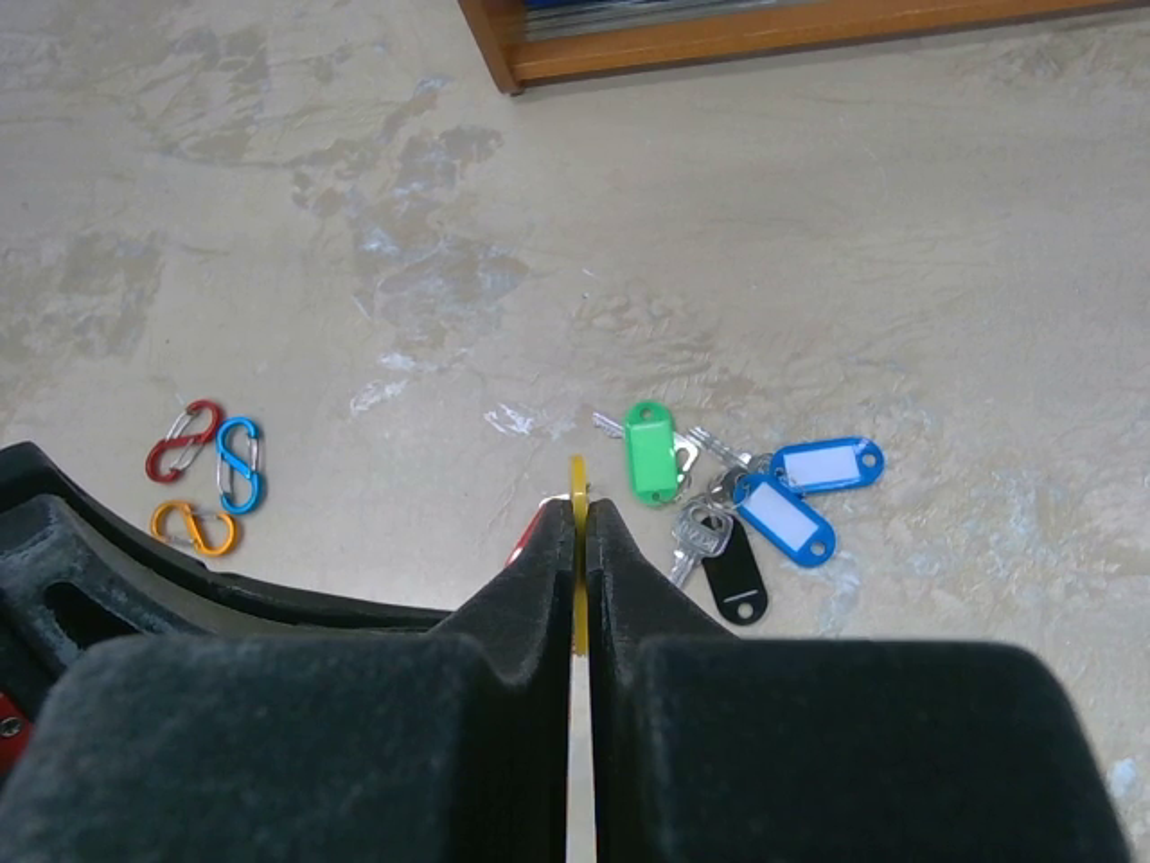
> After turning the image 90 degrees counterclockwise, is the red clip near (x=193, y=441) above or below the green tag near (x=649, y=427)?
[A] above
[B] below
B
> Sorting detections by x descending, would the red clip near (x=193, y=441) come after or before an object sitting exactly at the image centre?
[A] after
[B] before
A
